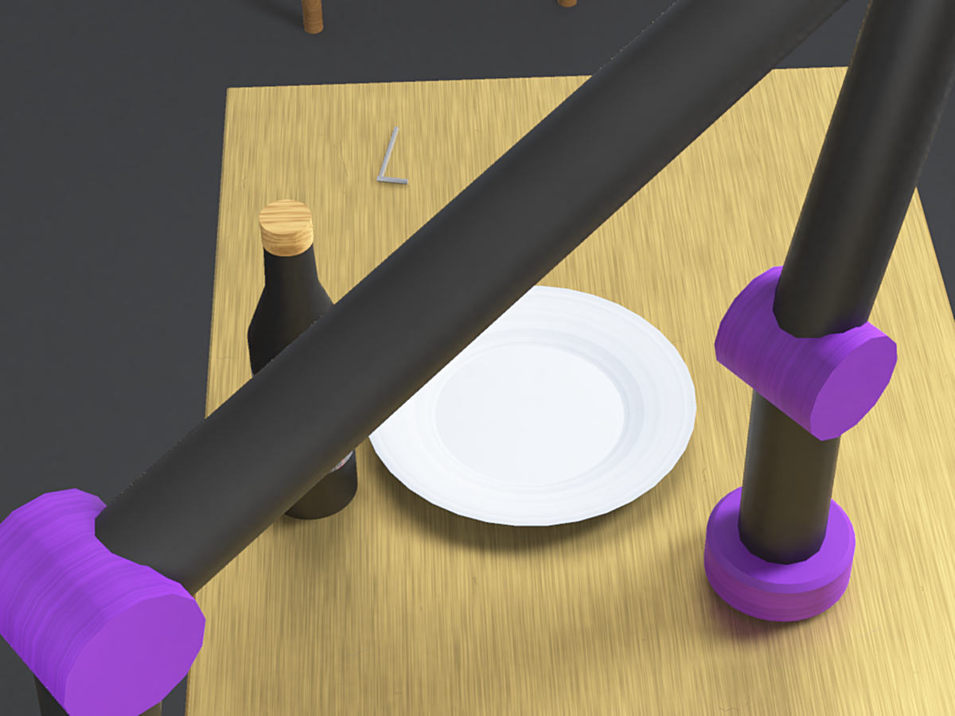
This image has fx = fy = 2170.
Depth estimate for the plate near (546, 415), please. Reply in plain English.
145cm or so.
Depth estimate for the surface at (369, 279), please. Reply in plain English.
94cm or so.
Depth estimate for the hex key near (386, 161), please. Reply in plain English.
163cm or so.
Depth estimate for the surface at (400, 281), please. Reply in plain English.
94cm or so.
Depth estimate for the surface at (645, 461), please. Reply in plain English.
140cm or so.
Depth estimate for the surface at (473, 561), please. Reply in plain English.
136cm or so.
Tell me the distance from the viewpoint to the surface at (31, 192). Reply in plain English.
It's about 294cm away.
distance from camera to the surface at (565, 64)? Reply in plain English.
Somewhere near 313cm.
